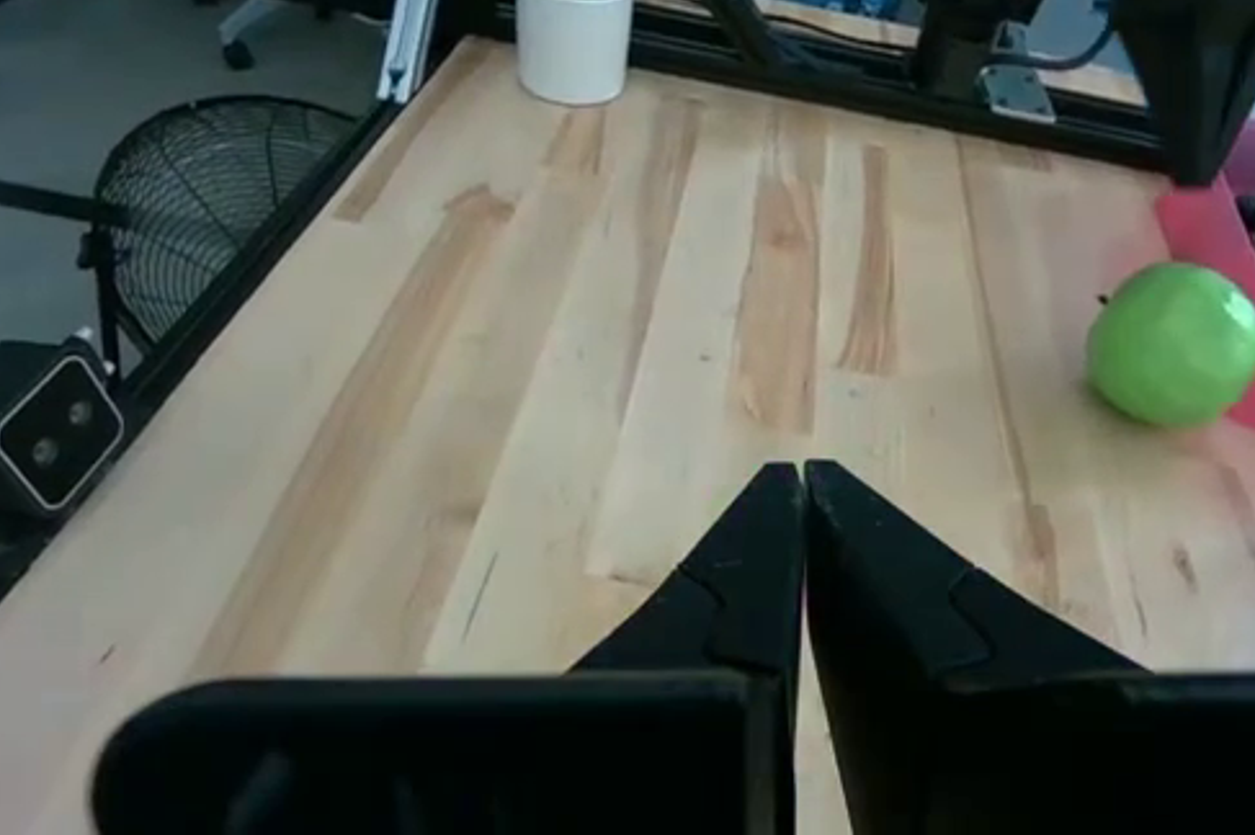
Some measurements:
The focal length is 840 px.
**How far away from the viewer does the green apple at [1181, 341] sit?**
38.7 cm

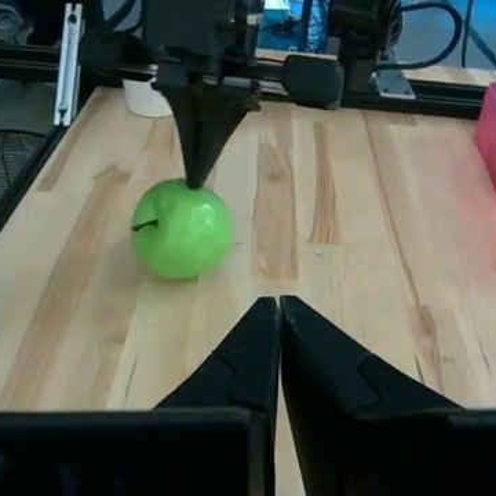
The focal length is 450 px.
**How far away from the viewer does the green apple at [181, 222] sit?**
33.6 cm

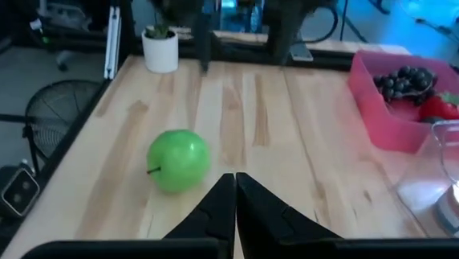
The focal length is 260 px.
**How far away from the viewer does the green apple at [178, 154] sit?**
31.9 cm

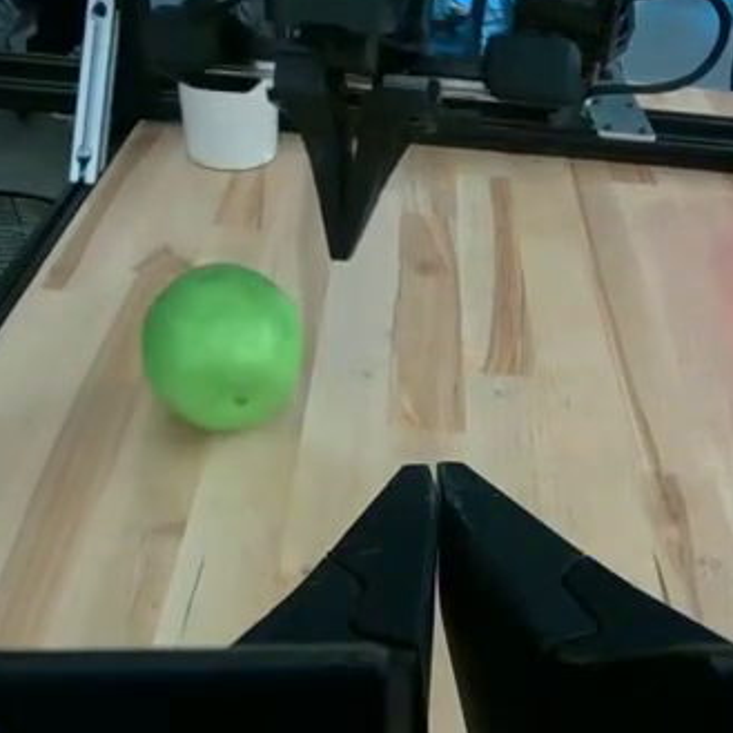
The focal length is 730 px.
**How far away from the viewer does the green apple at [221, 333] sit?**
33.3 cm

